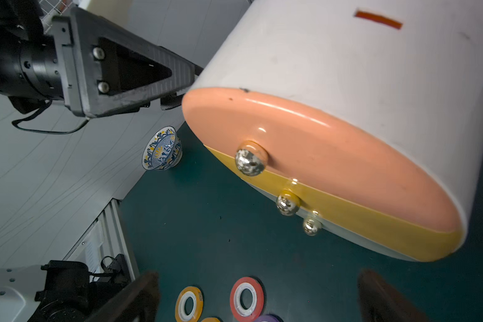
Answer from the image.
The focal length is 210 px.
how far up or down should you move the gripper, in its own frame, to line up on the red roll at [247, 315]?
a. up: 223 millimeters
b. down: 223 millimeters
b

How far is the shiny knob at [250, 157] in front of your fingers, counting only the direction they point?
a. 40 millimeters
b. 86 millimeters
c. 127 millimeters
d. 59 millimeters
a

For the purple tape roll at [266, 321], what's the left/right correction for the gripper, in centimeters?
right: 1.7 centimeters

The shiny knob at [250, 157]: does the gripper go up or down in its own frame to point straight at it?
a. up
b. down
a

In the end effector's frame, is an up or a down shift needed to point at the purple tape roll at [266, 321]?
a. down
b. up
a

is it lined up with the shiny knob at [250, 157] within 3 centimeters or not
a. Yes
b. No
b

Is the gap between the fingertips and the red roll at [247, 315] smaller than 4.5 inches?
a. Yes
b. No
b

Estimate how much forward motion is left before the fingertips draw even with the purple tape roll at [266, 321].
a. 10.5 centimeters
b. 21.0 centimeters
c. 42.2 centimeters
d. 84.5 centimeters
a

